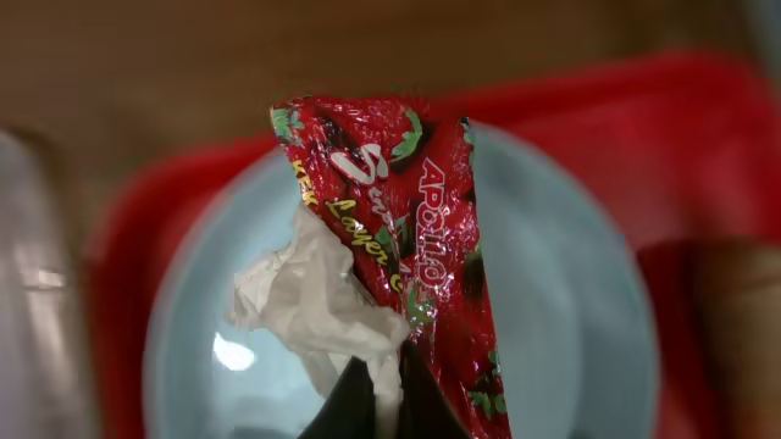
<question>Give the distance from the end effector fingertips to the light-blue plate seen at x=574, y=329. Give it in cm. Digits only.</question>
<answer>10.8</answer>
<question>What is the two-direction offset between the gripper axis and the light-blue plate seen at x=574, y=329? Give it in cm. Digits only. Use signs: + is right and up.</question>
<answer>[+7.8, -4.3]</answer>
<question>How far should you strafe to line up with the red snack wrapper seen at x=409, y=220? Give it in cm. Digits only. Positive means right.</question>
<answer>+0.5</answer>
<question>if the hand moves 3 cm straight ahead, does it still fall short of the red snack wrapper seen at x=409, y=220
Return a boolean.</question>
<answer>false</answer>
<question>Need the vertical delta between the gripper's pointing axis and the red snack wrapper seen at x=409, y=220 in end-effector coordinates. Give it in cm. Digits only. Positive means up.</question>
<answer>+3.1</answer>
